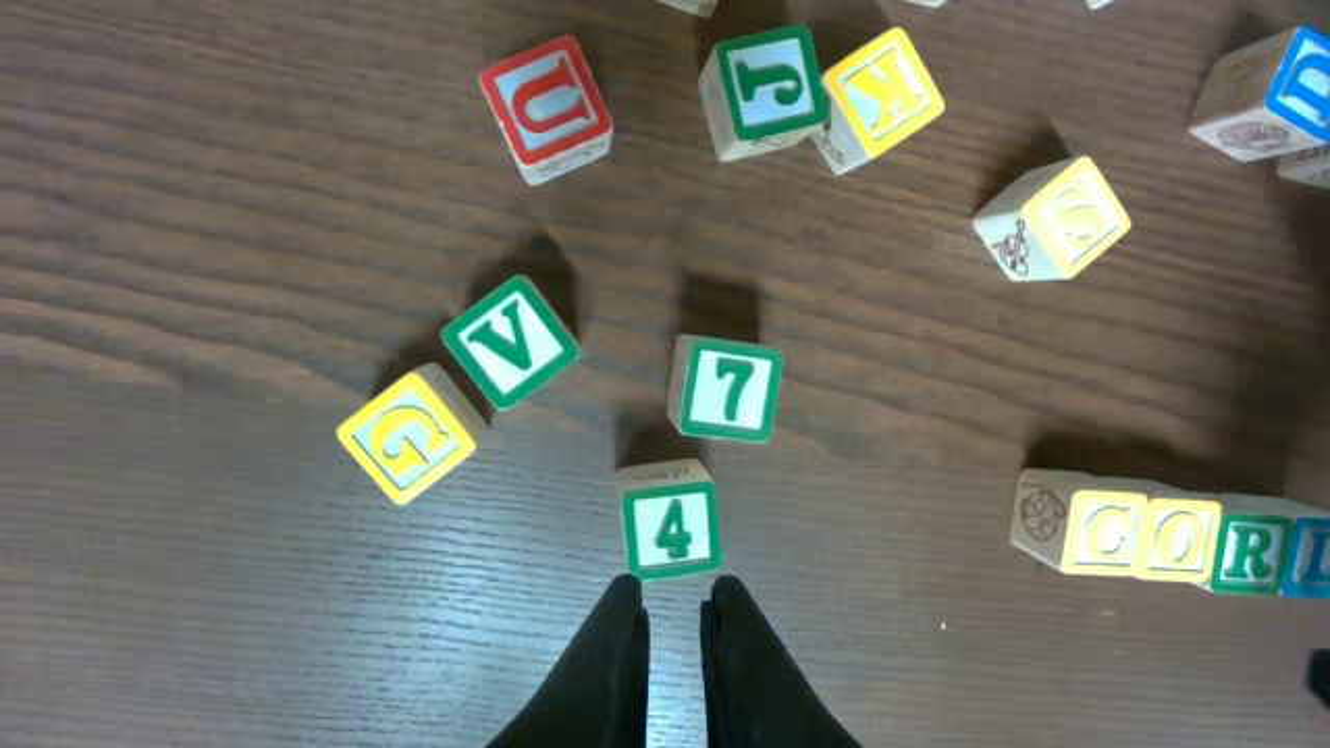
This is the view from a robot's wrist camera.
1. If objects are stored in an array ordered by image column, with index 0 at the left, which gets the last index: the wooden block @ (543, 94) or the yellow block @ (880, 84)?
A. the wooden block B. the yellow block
B
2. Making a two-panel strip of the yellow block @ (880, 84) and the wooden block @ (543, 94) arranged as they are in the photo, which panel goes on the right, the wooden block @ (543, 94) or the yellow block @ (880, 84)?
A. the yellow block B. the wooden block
A
